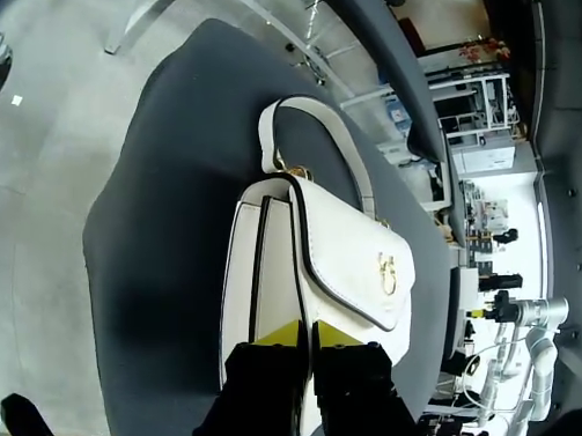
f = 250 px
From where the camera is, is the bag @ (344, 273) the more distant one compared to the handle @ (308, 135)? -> No
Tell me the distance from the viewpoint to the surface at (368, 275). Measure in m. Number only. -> 0.144
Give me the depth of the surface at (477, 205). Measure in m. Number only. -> 4.300
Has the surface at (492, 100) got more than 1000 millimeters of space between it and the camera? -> Yes
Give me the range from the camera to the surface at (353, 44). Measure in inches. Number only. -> 52.6
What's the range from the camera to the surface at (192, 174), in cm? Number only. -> 13.7
